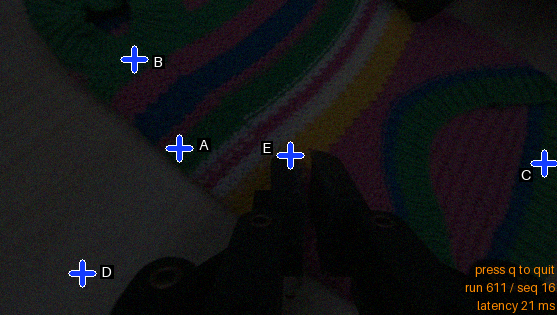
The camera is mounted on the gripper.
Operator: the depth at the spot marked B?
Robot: about 5.0 inches
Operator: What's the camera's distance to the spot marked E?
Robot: about 3.8 inches
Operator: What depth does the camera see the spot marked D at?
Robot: about 3.9 inches
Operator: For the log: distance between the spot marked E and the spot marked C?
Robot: about 5.1 inches
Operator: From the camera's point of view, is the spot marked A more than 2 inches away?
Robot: yes
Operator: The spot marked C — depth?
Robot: about 5.3 inches
